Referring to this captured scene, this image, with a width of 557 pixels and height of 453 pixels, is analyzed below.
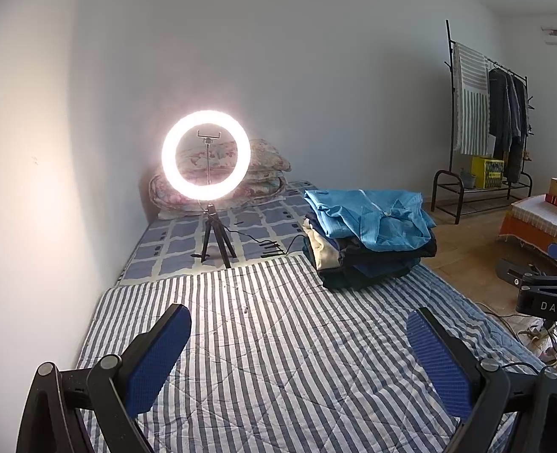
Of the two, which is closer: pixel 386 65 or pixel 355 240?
pixel 355 240

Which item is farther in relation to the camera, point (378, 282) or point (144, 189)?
point (144, 189)

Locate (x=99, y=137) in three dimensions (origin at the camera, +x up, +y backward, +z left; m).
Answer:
(0.362, -0.825, 0.734)

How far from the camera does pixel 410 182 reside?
6.691 feet

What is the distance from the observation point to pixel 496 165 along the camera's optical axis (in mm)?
1907

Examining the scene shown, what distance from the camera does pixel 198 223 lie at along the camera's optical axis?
1.31 meters

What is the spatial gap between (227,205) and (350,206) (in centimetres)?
90.6

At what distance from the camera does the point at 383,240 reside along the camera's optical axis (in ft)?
2.00

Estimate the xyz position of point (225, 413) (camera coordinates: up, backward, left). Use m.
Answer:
(-0.344, -0.384, 0.105)

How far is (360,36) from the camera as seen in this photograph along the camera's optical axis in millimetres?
1496

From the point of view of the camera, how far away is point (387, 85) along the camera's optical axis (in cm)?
167.7

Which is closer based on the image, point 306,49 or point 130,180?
point 130,180

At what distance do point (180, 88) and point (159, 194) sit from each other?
725mm

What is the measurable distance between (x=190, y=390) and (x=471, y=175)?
266.6 cm

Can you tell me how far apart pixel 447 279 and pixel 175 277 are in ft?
4.31

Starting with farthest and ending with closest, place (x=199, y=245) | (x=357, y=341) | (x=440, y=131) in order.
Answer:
(x=440, y=131) > (x=199, y=245) > (x=357, y=341)

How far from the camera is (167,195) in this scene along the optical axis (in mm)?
1368

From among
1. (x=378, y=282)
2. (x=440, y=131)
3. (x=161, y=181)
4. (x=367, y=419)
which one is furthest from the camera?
(x=440, y=131)

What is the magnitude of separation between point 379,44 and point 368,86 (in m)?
0.39

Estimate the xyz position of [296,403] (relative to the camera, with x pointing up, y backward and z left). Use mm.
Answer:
(-330, -402, -28)

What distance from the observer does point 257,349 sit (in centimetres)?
53.8

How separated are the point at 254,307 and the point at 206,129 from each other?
0.58 metres

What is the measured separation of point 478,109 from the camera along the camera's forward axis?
5.630 ft
